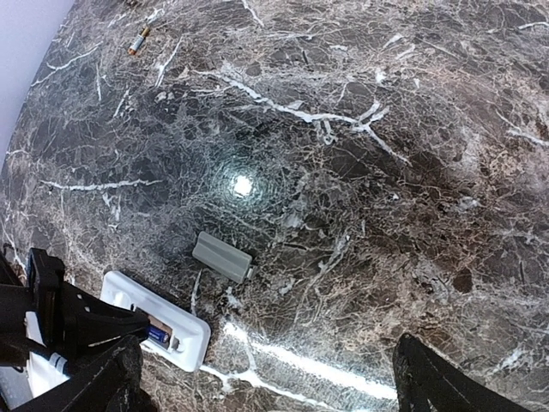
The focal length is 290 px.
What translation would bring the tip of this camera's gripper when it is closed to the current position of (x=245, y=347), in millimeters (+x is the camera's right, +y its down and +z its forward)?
(-17, 61, 125)

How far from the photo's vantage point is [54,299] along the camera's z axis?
0.140 m

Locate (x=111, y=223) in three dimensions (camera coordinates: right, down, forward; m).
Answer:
(-0.170, 0.018, 0.292)

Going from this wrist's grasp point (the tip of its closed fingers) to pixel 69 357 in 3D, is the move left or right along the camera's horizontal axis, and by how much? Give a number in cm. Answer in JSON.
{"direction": "left", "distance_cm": 12.5}

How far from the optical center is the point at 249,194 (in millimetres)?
237

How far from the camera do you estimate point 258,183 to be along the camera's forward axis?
0.772 ft

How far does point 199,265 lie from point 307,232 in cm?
9.8

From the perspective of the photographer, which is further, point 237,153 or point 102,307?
point 237,153

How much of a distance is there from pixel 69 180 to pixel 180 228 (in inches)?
8.50

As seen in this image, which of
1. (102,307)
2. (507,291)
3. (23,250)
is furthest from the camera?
(23,250)

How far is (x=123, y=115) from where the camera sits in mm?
314

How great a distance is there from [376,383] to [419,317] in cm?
5.8

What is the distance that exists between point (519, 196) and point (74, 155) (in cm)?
49.2

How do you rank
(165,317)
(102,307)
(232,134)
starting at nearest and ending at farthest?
1. (102,307)
2. (165,317)
3. (232,134)

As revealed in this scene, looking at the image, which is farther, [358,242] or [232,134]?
[232,134]

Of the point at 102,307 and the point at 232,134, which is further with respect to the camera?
the point at 232,134

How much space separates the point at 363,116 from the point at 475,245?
0.421ft

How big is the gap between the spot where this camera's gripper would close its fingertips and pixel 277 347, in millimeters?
129

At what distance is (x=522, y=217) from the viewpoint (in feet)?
0.516

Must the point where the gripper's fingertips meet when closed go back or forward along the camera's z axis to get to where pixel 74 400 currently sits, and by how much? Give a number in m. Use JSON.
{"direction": "back", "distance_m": 0.042}

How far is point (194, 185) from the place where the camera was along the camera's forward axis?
258 mm

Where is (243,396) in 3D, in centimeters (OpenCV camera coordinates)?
(-2.0, 15.9, 21.2)

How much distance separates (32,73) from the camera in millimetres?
481

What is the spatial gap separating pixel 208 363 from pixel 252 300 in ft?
0.242

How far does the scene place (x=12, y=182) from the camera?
1.422ft

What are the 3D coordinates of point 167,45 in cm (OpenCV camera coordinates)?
(-12.1, -19.7, 30.8)

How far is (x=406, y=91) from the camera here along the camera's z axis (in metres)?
0.202
